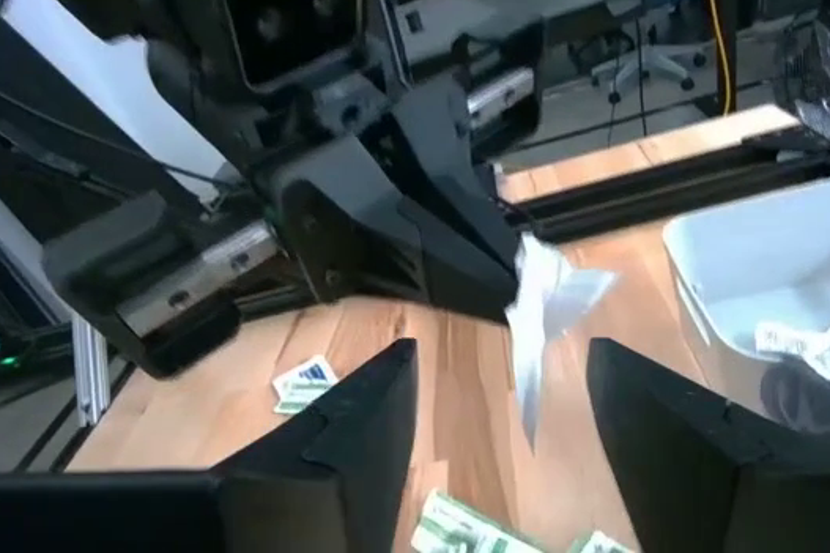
To line the gripper up with the white bin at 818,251, it needs to move 24.0 cm right.
In the plane normal to the approach direction, the tool must move to align with the thin white packet at 563,290 by 1.6 cm right and 0.3 cm up.
The white bin is at a depth of 35.5 cm.
The axial distance from the jaws to the thin white packet at 563,290 is 2.7 cm.
